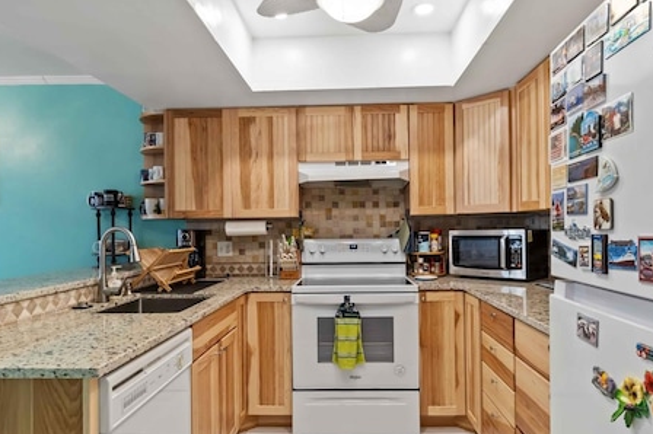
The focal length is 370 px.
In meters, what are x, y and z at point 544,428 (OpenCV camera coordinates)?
(0.81, 0.79, 1.31)

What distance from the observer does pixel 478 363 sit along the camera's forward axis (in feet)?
6.83

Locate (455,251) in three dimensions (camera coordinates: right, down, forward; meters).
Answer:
(0.92, 0.25, 2.60)

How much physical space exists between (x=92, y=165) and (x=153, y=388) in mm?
2489

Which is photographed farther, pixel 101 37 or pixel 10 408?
pixel 101 37

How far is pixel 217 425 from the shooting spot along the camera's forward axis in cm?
185

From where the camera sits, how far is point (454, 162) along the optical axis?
2696mm

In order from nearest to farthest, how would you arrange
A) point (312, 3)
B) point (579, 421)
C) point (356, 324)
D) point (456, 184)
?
point (579, 421) → point (312, 3) → point (356, 324) → point (456, 184)

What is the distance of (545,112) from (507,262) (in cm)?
91

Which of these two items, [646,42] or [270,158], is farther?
[270,158]

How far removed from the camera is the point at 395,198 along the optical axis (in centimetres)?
297

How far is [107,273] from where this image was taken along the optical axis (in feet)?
7.17

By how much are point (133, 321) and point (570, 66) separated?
5.59 feet

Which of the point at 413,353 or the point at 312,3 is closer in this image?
the point at 312,3

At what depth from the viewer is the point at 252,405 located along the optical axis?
2.29 m

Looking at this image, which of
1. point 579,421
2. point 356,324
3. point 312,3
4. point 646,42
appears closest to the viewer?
point 646,42

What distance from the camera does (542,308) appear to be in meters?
1.59

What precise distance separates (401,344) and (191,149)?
2013 mm

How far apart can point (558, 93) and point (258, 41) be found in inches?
77.9

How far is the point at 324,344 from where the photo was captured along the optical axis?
2.25m

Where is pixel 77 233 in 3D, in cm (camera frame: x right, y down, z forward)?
(-205, 15, 311)

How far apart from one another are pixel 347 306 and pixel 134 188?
2.06m

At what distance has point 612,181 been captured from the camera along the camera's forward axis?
78cm
